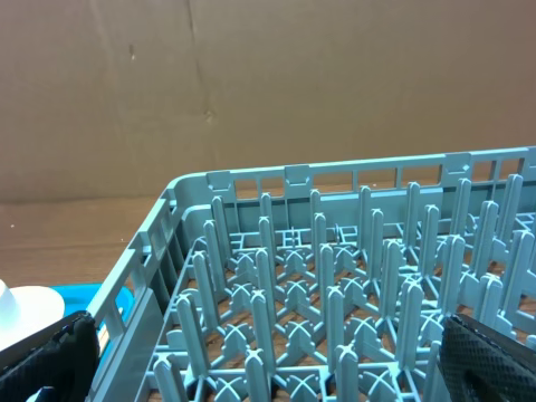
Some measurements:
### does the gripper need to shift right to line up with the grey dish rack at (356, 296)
yes

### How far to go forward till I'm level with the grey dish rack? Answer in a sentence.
I'd say 21.6 cm.

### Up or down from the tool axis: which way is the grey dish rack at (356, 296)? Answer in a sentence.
Move the gripper down.

